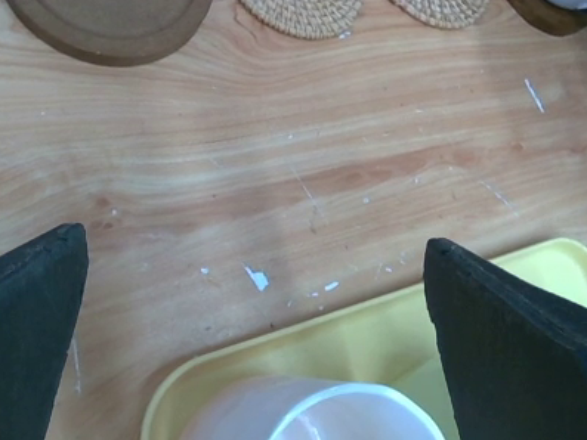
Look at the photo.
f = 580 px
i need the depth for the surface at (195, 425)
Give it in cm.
24.2 centimetres
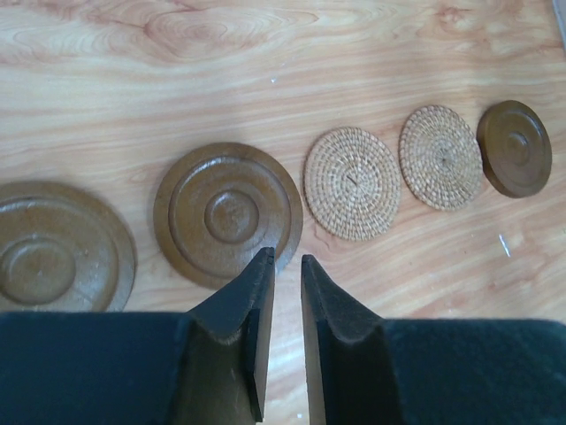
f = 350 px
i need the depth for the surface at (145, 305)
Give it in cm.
23.3 centimetres
